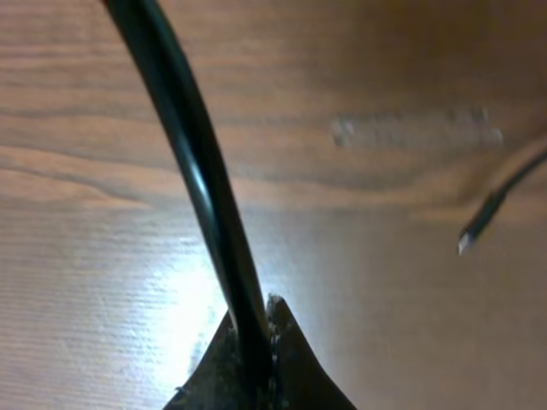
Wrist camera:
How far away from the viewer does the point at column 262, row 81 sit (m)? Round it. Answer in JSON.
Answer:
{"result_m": 0.19}
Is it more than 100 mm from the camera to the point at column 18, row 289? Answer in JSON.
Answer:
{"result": true}
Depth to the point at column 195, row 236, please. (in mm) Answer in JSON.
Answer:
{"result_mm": 208}
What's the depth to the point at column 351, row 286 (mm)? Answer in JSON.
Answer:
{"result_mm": 207}
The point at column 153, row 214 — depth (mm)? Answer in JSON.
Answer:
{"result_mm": 208}
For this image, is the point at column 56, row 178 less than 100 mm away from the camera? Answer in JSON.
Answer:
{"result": false}
